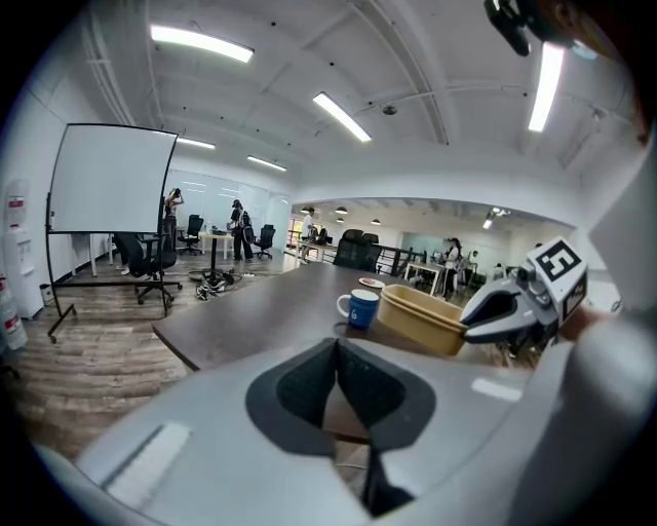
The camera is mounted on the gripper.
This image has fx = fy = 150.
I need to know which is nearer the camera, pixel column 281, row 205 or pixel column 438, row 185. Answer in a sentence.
Between pixel column 281, row 205 and pixel column 438, row 185, the one that comes first in depth is pixel column 438, row 185.

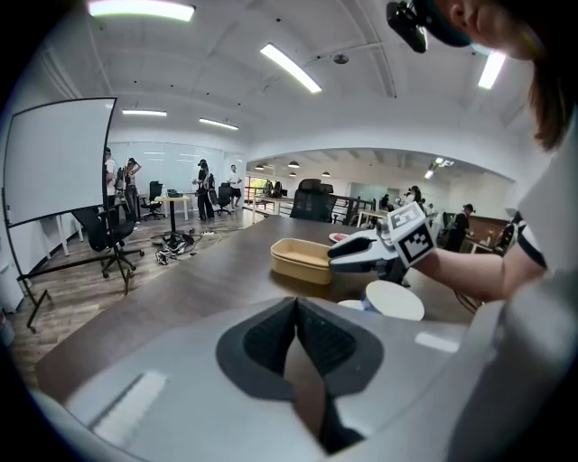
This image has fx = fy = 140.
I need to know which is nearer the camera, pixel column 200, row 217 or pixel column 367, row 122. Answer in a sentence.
Between pixel column 200, row 217 and pixel column 367, row 122, the one that comes first in depth is pixel column 367, row 122.

